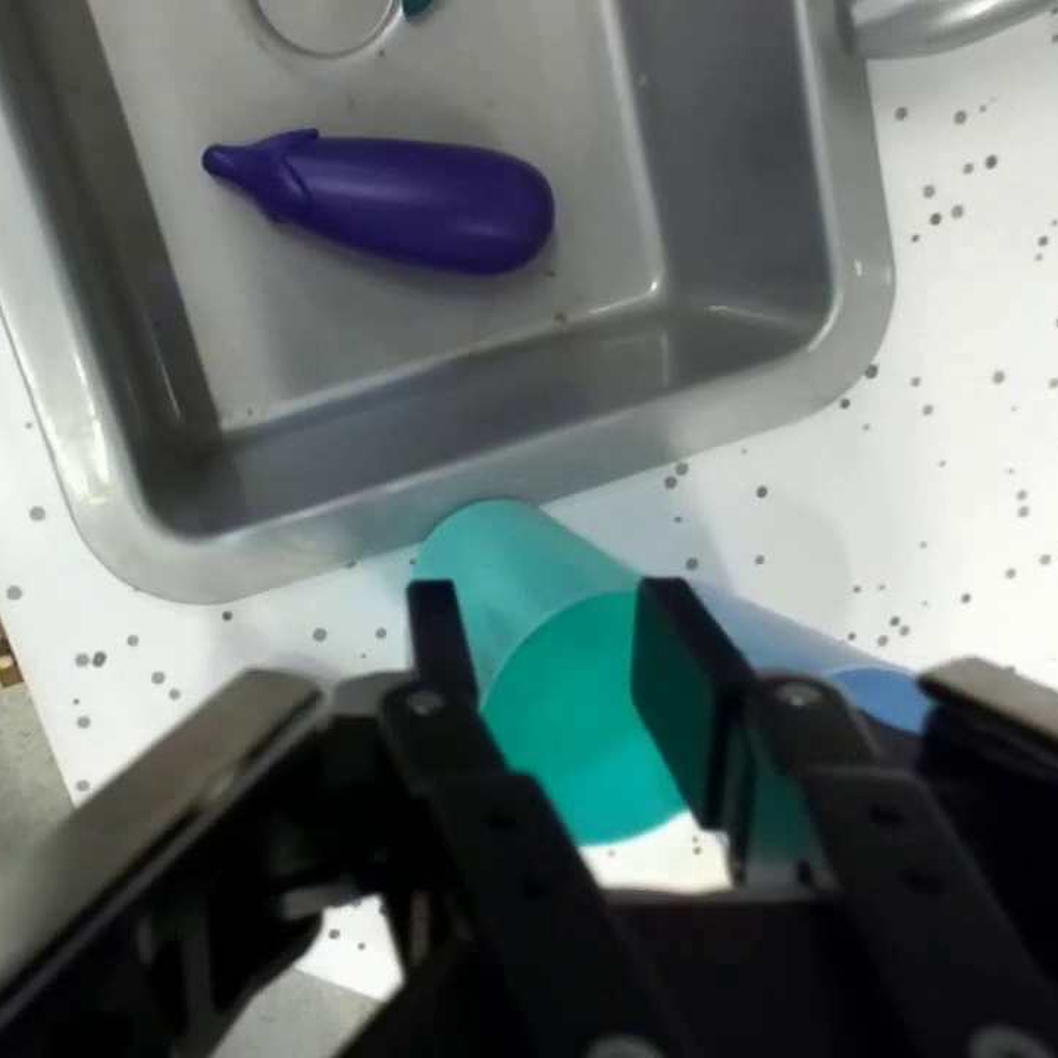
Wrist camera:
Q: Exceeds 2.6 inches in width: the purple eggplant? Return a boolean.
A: false
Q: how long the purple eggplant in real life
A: 3.3 inches
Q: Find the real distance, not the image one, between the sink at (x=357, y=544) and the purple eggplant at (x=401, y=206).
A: 3.3 inches
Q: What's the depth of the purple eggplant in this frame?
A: 9.9 inches
